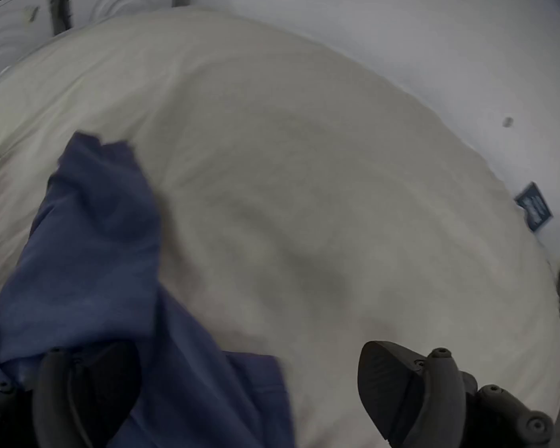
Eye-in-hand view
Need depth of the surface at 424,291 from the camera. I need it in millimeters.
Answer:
roughly 166 millimeters
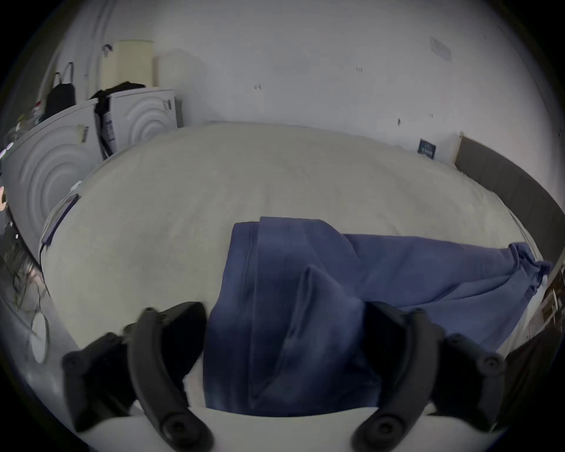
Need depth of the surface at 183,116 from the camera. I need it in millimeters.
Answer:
roughly 995 millimeters
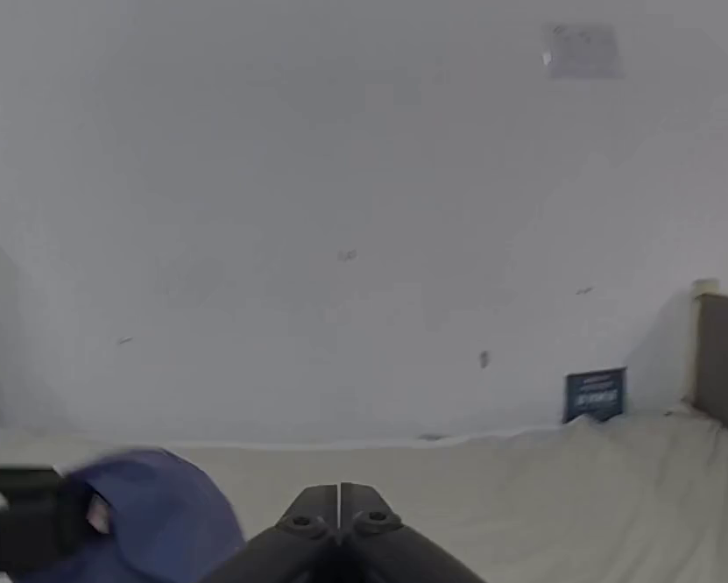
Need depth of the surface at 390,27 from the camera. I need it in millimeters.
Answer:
roughly 1207 millimeters
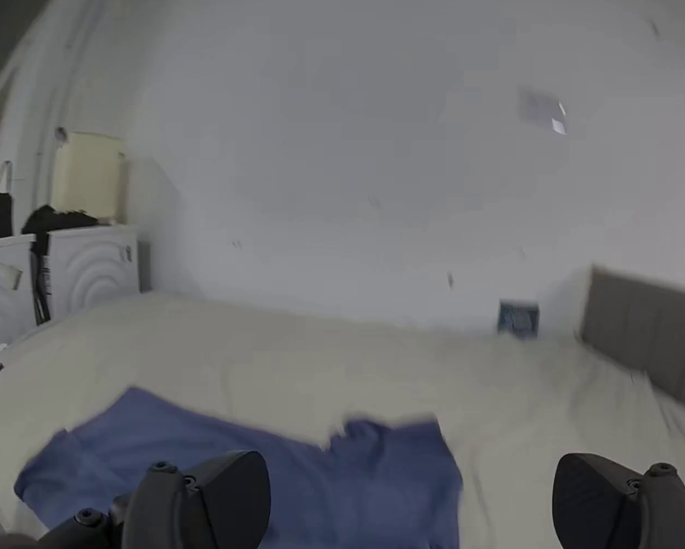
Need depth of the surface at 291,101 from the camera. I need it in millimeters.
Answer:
roughly 1343 millimeters
